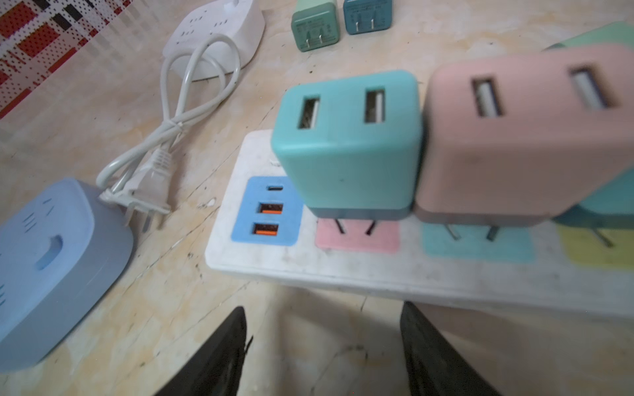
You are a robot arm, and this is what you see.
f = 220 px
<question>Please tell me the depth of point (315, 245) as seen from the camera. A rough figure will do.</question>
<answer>3in</answer>
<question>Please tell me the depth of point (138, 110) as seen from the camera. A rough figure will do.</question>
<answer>10in</answer>
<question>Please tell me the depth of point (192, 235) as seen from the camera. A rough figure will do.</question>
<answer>6in</answer>
